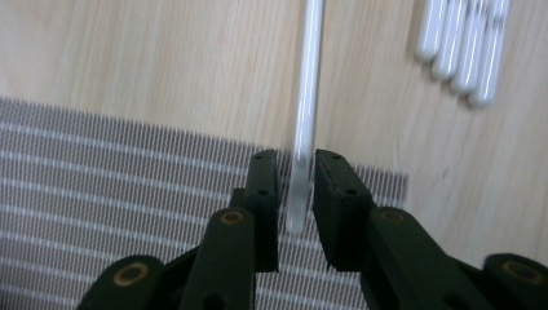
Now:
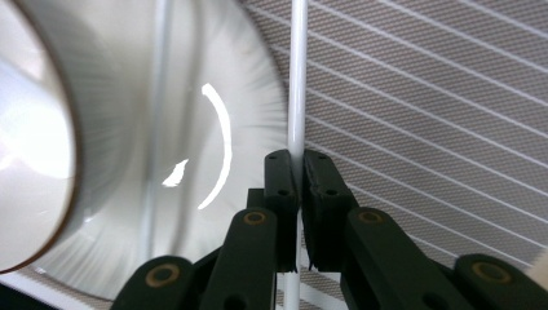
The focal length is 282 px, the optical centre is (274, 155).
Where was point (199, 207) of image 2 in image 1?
out of view
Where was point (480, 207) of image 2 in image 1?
out of view
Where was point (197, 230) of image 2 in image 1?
out of view
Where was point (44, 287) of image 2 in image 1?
out of view
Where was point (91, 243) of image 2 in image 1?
out of view
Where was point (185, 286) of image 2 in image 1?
on the gripper
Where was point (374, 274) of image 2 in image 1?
on the gripper
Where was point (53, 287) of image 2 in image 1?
out of view
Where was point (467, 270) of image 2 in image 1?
on the gripper
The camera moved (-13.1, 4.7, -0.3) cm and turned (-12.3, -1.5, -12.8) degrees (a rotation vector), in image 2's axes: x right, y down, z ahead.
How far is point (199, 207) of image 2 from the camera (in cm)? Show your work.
Same point in image 1: out of view, so can't triangulate
Estimated depth ≈ 16.5 cm
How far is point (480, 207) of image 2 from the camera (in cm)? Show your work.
Same point in image 1: out of view, so can't triangulate
Estimated depth ≈ 15.1 cm
